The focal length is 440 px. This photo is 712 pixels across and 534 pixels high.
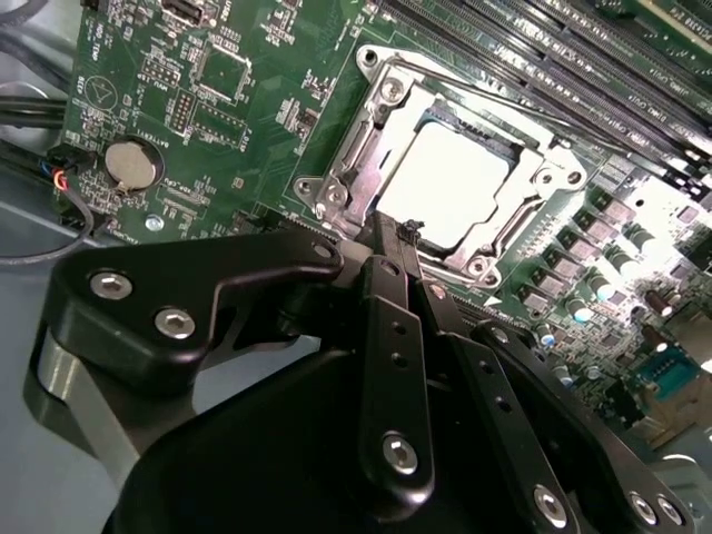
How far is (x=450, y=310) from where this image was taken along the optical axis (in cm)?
11.9

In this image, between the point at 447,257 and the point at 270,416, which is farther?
the point at 447,257

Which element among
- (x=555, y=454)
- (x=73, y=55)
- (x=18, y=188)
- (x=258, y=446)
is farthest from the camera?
(x=18, y=188)

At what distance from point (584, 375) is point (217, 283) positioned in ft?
0.716

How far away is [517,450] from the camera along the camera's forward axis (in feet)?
0.240

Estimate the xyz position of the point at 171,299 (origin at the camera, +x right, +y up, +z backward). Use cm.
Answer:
(-3.1, -0.6, -7.4)

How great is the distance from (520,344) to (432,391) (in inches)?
1.61

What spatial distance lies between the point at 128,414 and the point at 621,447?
0.309 feet

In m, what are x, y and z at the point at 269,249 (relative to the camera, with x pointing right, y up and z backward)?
(-0.019, 0.003, -0.100)

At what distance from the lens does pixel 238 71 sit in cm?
16.1

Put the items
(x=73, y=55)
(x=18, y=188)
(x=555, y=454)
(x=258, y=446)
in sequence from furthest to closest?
(x=18, y=188)
(x=73, y=55)
(x=555, y=454)
(x=258, y=446)

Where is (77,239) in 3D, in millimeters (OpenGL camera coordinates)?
(-111, 10, -174)

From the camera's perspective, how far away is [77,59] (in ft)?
0.527

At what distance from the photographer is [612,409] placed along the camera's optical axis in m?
0.236

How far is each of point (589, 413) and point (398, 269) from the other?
0.187 ft

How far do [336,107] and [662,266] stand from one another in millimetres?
161

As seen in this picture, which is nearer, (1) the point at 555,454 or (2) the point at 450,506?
(2) the point at 450,506

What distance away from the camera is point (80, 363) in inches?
2.68

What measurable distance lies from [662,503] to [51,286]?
11.2 centimetres

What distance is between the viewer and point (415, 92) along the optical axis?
6.17 inches

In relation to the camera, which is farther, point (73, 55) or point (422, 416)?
point (73, 55)

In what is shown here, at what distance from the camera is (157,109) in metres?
0.169

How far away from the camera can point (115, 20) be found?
154 millimetres
